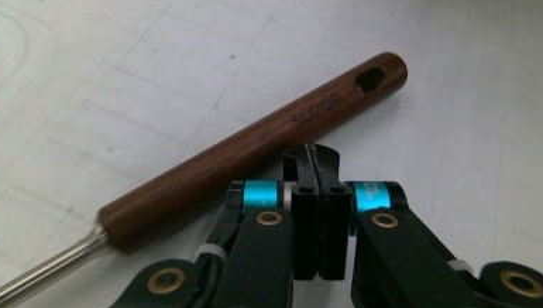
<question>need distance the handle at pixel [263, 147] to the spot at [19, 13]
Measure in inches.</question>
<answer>Around 5.3 inches</answer>
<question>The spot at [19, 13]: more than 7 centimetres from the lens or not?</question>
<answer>Yes</answer>
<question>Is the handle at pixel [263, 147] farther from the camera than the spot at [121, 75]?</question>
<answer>No</answer>
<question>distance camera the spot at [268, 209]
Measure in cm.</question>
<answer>Around 7.0 centimetres</answer>
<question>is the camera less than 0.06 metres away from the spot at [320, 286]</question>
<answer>No</answer>
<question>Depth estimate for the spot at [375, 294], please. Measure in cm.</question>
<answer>Around 6.2 centimetres</answer>
